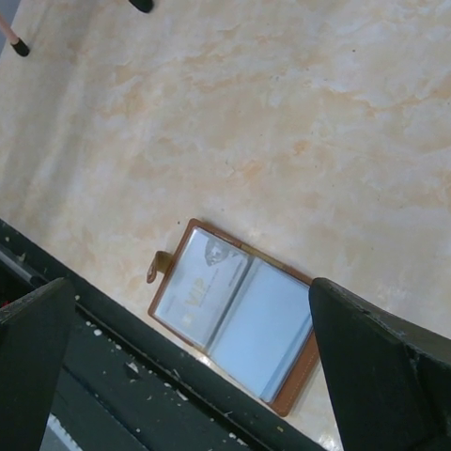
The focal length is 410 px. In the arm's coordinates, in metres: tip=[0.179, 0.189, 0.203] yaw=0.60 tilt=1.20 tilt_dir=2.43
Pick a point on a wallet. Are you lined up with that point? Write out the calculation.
Wallet: at (230, 304)
Going straight down, the gripper lands at: (337, 309)
Gap right in the picture ≈ -0.088 m
Gap up in the picture ≈ 0.007 m
Picture right, in the arm's axes = (cos(yaw), sin(yaw)) = (cos(0.60), sin(0.60)) = (0.825, 0.565)
Picture up, in the arm's axes = (-sin(yaw), cos(yaw)) = (-0.565, 0.825)
Move = gap right · picture right + gap up · picture up = -0.088 · (0.825, 0.565) + 0.007 · (-0.565, 0.825) = (-0.077, -0.044) m
New position = tip + move = (0.179, 0.189) + (-0.077, -0.044) = (0.102, 0.145) m
Distance to move = √((-0.077)² + (-0.044)²) = 0.089 m
Lined up (within 0.02 m)? 0.089 ≥ 0.02, so no
